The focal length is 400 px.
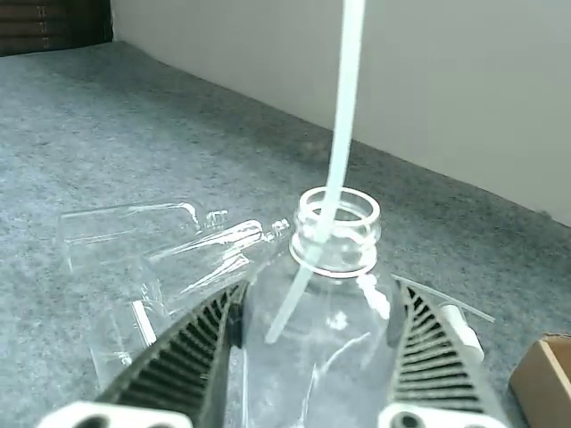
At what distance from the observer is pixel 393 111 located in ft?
1.575

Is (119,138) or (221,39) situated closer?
(119,138)

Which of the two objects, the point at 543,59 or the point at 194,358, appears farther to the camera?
the point at 543,59

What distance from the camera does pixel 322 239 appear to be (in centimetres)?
9.8

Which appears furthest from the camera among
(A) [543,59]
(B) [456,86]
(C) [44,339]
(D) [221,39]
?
(D) [221,39]

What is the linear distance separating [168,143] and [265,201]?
0.472 ft

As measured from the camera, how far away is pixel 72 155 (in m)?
0.393

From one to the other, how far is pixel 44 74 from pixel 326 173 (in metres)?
0.415

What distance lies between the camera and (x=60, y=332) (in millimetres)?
237

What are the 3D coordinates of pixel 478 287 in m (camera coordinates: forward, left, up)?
(0.325, -0.147, -0.059)

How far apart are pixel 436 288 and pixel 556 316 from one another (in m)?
0.092

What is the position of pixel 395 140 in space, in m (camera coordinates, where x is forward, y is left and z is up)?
(0.495, -0.122, 0.091)

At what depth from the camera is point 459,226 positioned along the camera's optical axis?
393mm

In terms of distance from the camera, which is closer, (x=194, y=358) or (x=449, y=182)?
(x=194, y=358)

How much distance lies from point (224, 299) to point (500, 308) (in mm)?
268

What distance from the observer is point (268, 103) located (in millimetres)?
583

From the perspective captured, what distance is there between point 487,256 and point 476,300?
63 millimetres

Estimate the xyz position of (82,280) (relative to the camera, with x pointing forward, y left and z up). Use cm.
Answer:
(27.1, 14.3, -4.4)

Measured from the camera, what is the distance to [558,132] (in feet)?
1.290

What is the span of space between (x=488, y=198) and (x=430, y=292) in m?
0.184

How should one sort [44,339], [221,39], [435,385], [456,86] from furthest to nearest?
[221,39], [456,86], [44,339], [435,385]

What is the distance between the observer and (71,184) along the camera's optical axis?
0.355 meters

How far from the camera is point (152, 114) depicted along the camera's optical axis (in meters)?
0.496
